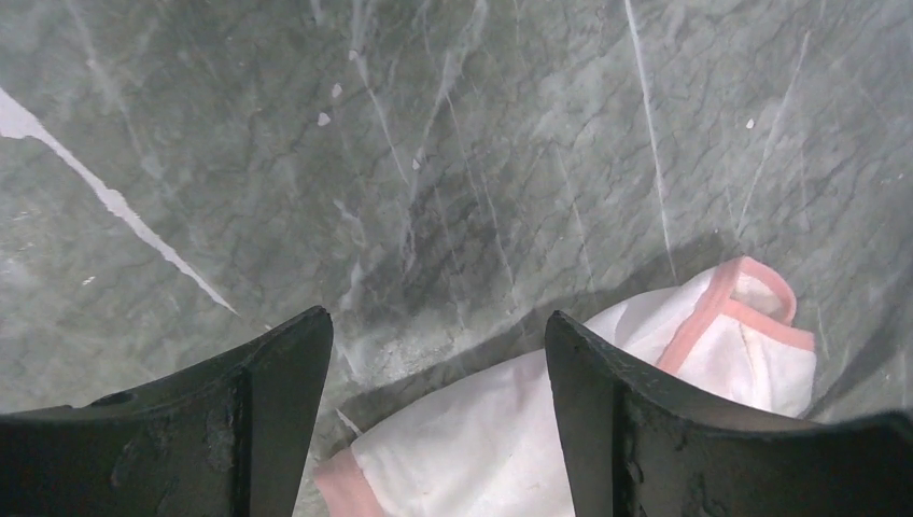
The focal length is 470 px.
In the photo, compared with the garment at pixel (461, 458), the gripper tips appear higher.
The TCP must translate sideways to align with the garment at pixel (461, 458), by 1 centimetre right.
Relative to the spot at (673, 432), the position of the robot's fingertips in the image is higher.
